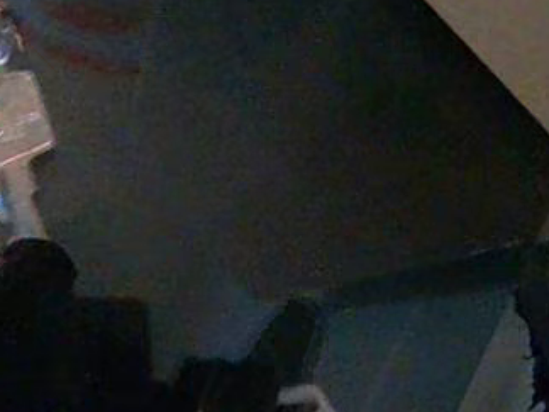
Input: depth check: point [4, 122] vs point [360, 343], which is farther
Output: point [360, 343]
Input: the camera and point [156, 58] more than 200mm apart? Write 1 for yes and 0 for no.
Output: 0
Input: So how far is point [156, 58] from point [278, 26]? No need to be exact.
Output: 31mm
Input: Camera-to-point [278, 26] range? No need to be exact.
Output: 161mm
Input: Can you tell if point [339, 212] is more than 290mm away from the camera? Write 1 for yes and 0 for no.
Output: 0
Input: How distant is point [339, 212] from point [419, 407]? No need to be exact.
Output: 48mm
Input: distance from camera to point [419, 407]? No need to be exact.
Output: 159mm
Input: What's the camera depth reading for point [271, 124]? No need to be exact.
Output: 156mm
